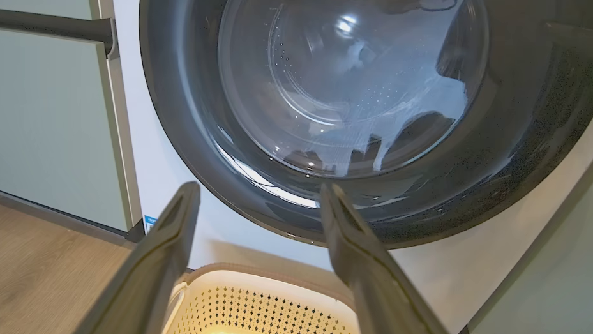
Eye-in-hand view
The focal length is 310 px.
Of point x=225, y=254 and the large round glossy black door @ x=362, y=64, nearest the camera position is the large round glossy black door @ x=362, y=64.
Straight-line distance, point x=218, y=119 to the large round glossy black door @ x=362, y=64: 200 millimetres.
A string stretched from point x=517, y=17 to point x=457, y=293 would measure 402 millimetres.
